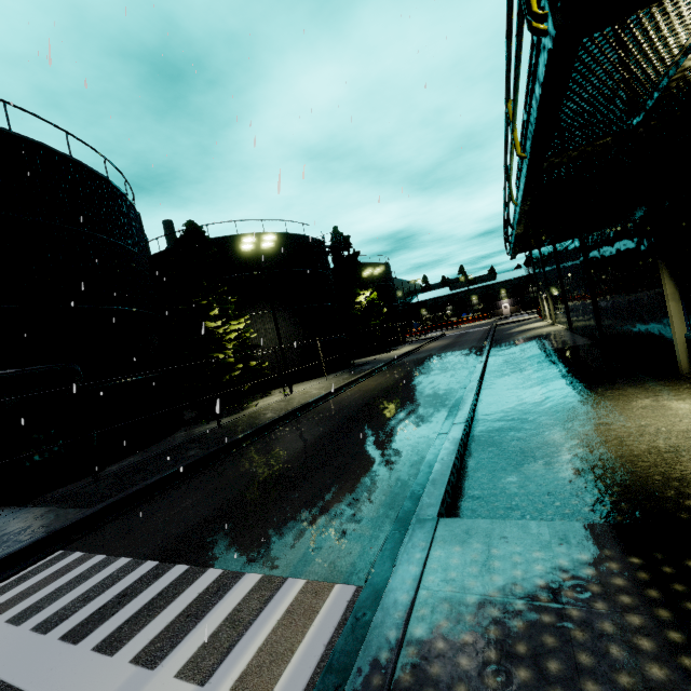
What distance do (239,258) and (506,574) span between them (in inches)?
1043

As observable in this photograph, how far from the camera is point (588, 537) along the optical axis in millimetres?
3654

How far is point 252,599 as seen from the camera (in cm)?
421

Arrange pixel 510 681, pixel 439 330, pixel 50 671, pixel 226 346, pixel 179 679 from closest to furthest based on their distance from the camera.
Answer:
pixel 510 681
pixel 179 679
pixel 50 671
pixel 226 346
pixel 439 330

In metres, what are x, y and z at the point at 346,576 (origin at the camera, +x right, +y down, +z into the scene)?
(0.01, 2.85, 4.27)

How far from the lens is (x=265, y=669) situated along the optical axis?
3.23 meters

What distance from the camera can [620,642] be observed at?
2.53 metres

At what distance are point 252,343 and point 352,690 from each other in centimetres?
2505

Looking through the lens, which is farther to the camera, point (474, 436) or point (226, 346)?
point (226, 346)

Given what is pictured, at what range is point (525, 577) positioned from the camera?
331 centimetres

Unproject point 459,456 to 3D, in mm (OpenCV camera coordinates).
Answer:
(2215, 2152, 6719)

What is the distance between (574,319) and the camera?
71.6 feet

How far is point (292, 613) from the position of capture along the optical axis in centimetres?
385

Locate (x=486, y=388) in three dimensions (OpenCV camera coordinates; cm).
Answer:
(547, 166, 1341)

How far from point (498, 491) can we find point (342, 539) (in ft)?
8.98

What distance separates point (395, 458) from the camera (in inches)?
305

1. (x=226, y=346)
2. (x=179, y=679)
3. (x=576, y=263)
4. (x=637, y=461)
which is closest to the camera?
(x=179, y=679)

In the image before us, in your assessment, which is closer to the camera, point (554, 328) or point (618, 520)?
point (618, 520)

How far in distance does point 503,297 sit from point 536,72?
82350 millimetres

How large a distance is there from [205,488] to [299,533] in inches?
160

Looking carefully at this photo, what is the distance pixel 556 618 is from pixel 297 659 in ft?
7.70

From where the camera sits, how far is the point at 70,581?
18.2ft

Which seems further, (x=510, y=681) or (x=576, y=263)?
(x=576, y=263)
